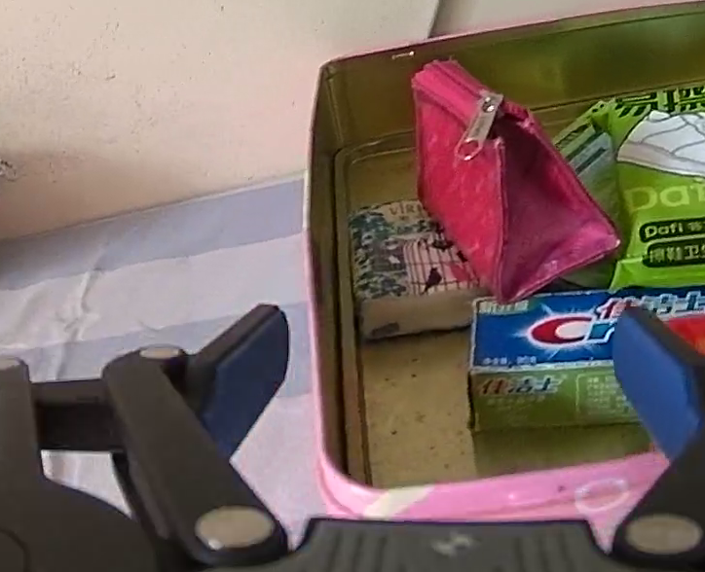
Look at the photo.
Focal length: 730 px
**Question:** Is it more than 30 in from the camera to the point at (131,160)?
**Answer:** nope

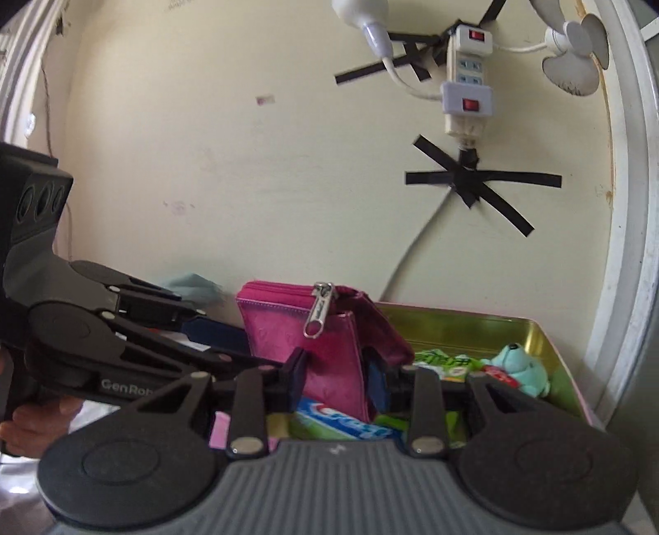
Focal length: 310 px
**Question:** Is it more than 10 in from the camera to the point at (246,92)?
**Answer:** yep

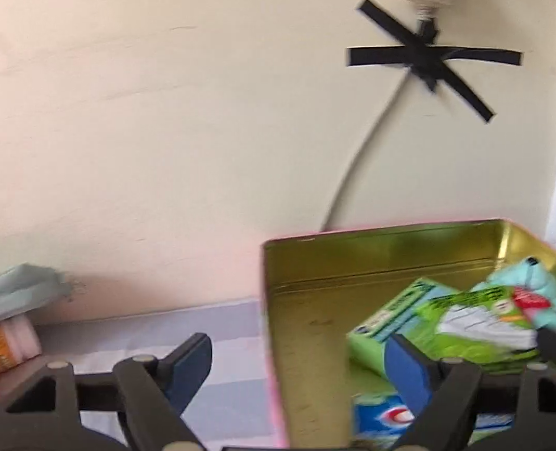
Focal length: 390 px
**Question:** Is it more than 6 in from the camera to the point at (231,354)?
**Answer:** yep

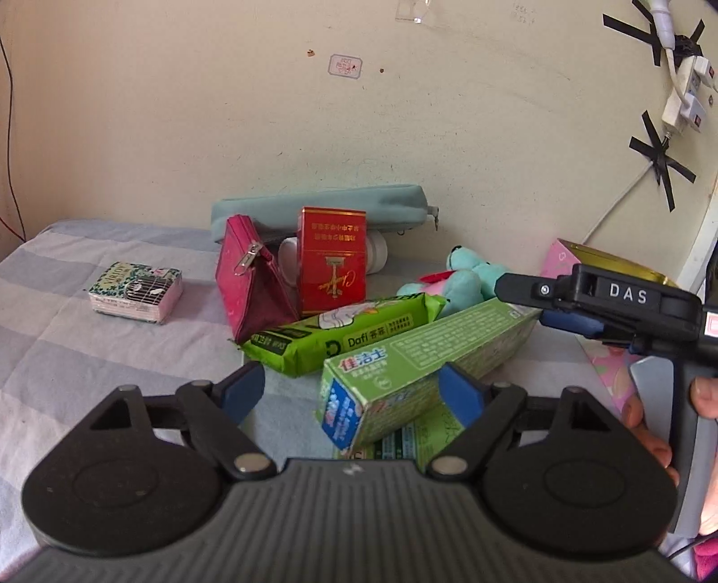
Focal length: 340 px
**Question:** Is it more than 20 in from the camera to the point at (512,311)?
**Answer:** nope

